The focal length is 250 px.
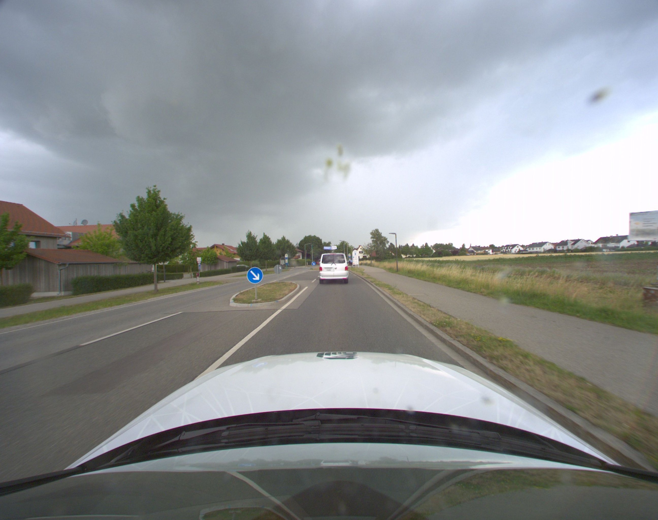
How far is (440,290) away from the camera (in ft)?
36.3

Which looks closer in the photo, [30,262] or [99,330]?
[99,330]

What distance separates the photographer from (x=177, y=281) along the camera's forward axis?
1073 inches

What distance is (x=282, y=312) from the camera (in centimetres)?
718

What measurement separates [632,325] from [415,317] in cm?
418

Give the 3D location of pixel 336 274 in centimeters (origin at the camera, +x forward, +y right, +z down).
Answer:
(1499, 20, 96)

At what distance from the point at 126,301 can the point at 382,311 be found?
13.9 metres

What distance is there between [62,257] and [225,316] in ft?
71.4

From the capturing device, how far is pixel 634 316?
5.33 metres

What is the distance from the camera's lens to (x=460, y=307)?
720 centimetres

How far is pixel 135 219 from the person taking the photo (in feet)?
54.2

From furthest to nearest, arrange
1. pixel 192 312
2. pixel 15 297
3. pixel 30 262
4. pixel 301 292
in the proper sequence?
pixel 30 262
pixel 15 297
pixel 301 292
pixel 192 312

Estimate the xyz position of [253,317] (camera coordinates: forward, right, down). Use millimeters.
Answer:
(6743, -2186, 1602)

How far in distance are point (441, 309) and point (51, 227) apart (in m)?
45.7

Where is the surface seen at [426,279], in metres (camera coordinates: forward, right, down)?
(16.60, 6.28, 1.37)

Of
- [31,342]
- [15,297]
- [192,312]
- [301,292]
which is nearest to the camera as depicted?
[31,342]

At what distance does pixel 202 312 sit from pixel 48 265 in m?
20.1

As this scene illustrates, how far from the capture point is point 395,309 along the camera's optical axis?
7301 mm

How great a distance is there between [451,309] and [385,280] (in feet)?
32.2

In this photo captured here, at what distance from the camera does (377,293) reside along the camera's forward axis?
36.1 feet

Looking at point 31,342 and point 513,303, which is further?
point 513,303

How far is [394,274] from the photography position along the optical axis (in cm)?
2415

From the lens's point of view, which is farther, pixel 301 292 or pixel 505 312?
pixel 301 292
